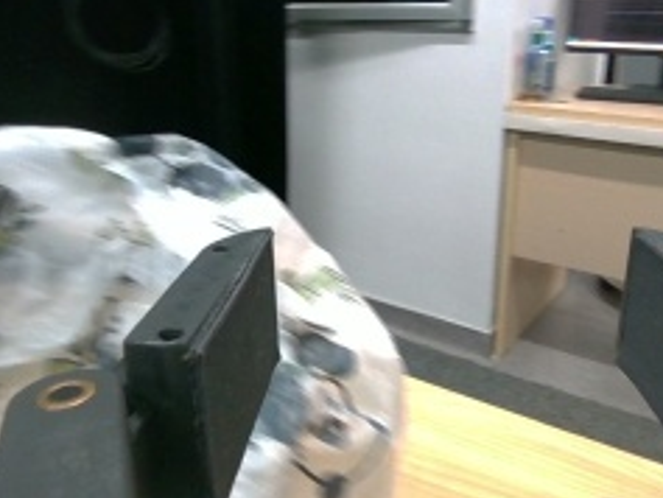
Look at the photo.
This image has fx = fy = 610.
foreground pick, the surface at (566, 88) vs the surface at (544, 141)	surface at (544, 141)
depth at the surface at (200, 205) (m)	0.22
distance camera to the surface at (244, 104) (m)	1.63
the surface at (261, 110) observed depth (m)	1.62
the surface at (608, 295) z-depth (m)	2.00
